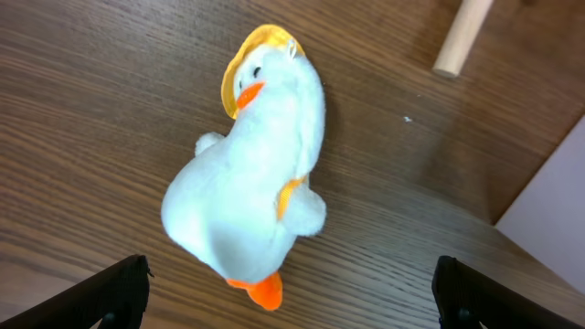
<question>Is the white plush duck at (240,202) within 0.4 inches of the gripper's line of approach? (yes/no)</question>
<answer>No</answer>
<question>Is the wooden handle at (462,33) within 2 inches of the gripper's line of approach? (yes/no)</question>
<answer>No</answer>
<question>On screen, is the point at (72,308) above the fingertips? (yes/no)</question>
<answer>No.</answer>
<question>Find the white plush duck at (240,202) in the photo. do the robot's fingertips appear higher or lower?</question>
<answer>Lower.</answer>
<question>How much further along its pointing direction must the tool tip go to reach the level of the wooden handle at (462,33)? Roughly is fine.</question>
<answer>Approximately 11 centimeters.</answer>
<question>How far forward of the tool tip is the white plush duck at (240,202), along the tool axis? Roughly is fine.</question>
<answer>Roughly 4 centimeters.</answer>
